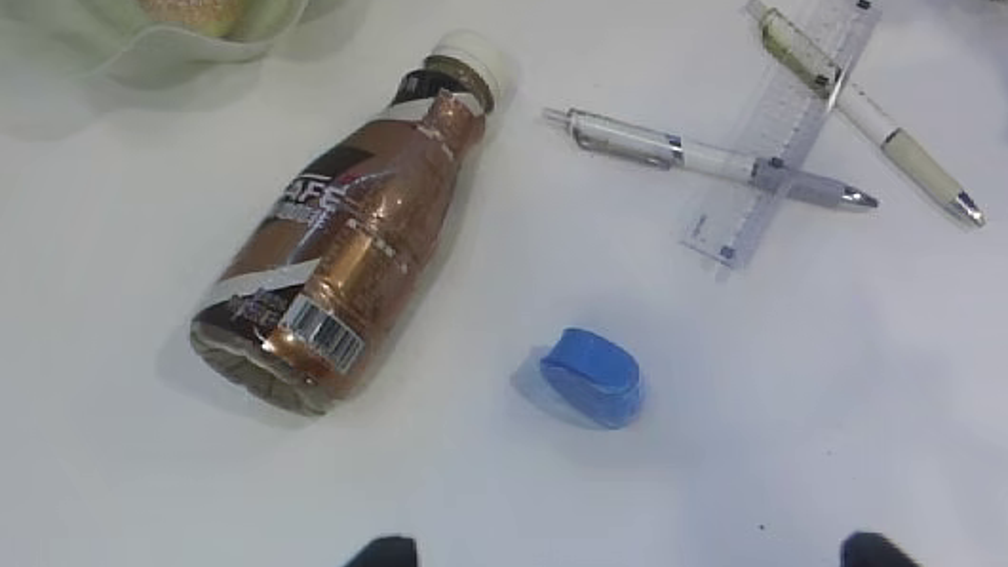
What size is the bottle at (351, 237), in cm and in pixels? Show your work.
True span ≈ 16.6 cm
Opposite edges: (249, 391), (483, 41)
Span in pixels = √((483 - 249)² + (391 - 41)²) = 421 px
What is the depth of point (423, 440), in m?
0.356
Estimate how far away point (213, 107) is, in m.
0.406
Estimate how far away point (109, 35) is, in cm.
41.5
